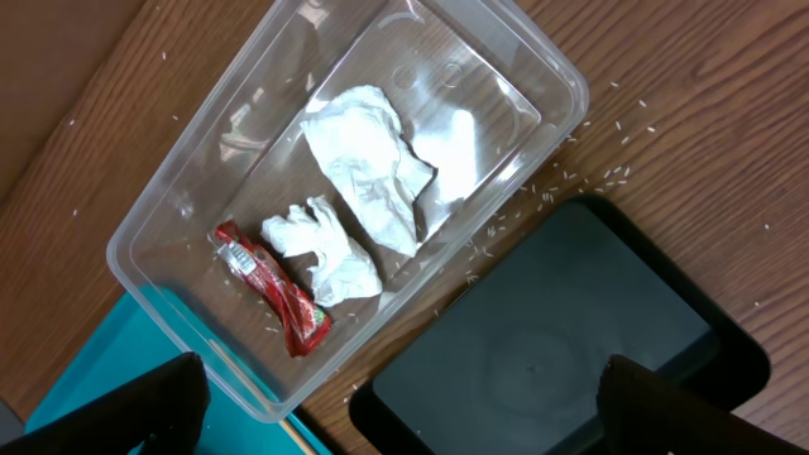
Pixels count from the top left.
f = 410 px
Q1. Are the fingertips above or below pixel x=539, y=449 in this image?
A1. above

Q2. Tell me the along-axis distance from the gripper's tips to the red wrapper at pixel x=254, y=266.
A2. 0.25 m

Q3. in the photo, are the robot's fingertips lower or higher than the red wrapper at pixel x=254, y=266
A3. lower

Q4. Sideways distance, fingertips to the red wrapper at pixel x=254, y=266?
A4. 0.13 m to the left

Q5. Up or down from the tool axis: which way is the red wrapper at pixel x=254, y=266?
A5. down

